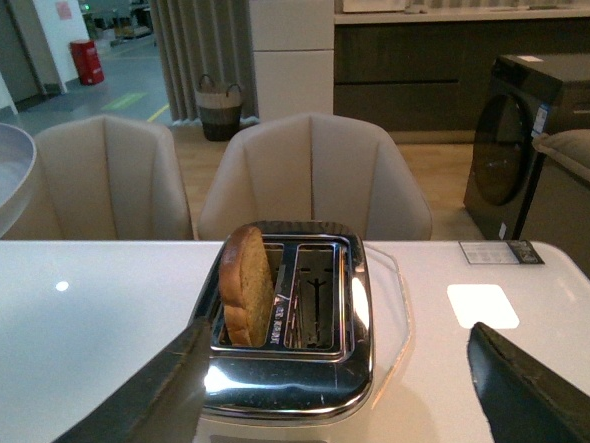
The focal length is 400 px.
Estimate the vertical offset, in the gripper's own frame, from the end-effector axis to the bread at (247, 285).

Down: 5.0in.

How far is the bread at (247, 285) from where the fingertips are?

About 9.5in.

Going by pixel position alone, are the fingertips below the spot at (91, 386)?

No.

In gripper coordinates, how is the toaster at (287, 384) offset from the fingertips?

Left: 0.8in, down: 5.8in and forward: 4.3in.

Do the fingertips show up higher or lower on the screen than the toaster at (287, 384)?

Higher.

